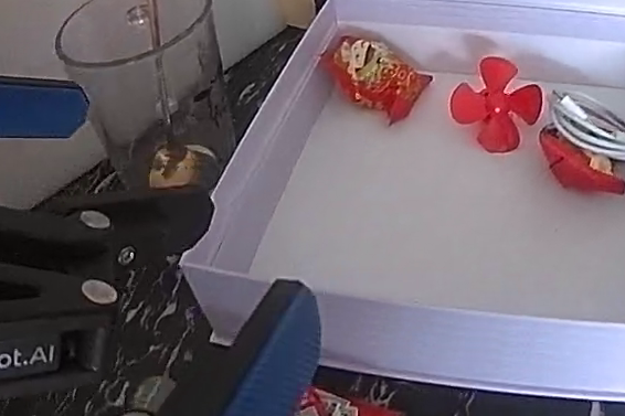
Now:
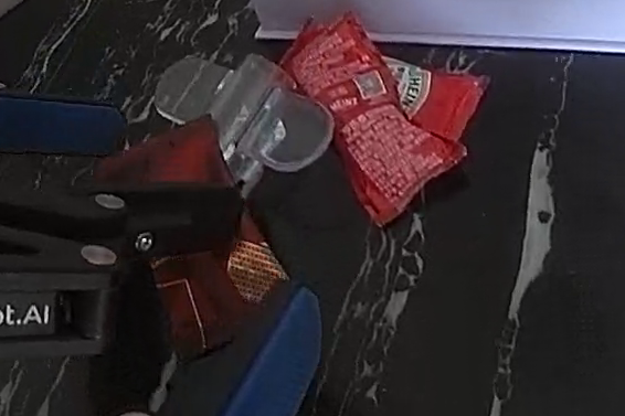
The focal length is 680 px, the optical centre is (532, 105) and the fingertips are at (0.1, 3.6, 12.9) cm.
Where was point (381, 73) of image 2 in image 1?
[317, 408]
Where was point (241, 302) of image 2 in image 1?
out of view
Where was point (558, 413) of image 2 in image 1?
out of view
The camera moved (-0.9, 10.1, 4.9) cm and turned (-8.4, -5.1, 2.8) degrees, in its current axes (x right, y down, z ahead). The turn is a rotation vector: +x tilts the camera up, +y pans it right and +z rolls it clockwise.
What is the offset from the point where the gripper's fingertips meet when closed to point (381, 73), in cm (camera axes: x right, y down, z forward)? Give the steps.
Same point in image 1: (317, 408)
Lens distortion: too large to triangulate
Depth by eye ≈ 22.6 cm
Right of the camera = (x − centre x) × depth / focal length = (381 − 532) × 22.6 / 680 = -5.0 cm
Down from the camera = (y − centre y) × depth / focal length = (73 − 105) × 22.6 / 680 = -1.1 cm
Offset = (right, down, depth) − fingertips = (-5.0, -1.1, 22.6) − (0.1, 3.6, 12.9) = (-5.1, -4.7, 9.7) cm
Between the fingers? no
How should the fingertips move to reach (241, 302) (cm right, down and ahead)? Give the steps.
Same point in image 1: out of view, so can't triangulate
Depth by eye ≈ 17.4 cm
Right of the camera ≈ -8.2 cm
Down from the camera ≈ 5.6 cm
Offset = (right, down, depth) − fingertips = (-8.2, 5.6, 17.4) − (0.1, 3.6, 12.9) = (-8.3, 2.0, 4.5) cm
Between the fingers? no
